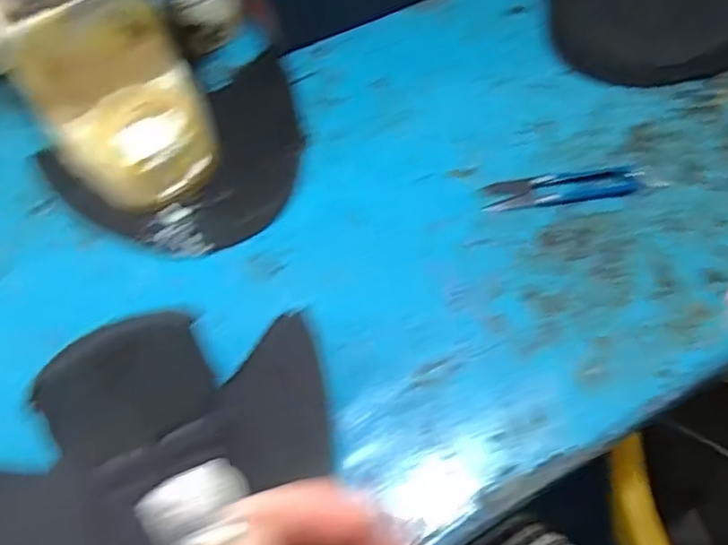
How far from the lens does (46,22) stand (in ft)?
1.33

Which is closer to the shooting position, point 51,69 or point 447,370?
point 447,370

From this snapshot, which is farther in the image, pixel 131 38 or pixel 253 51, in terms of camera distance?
pixel 253 51

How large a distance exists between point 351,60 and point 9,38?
247 millimetres

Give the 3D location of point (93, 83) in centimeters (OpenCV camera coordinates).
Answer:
(-19.3, -13.4, 46.0)

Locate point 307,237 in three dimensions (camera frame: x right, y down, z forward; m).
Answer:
(-0.039, -0.024, 0.441)

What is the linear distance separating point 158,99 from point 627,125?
337 millimetres

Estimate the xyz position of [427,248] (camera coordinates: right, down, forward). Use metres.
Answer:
(0.042, -0.016, 0.430)

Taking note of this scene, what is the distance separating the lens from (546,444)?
36.3cm

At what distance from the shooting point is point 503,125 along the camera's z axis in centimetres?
48.3

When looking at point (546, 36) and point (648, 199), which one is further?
point (546, 36)

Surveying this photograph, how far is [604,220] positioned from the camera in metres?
0.43

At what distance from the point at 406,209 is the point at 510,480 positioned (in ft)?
0.63

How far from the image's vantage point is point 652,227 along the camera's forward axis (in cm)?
42.6

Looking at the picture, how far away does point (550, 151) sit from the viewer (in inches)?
18.32

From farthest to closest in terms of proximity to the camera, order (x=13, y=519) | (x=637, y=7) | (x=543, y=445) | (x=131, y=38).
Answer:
(x=637, y=7)
(x=131, y=38)
(x=543, y=445)
(x=13, y=519)

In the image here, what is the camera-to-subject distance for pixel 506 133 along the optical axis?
18.87 inches

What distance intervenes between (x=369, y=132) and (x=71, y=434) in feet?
0.95

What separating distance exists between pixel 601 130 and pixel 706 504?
16.40 inches

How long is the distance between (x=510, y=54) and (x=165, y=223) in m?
0.30

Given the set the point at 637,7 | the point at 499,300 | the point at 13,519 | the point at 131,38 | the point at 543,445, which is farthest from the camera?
the point at 637,7

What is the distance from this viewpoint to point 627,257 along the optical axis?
1.363ft

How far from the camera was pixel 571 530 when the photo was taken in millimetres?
577
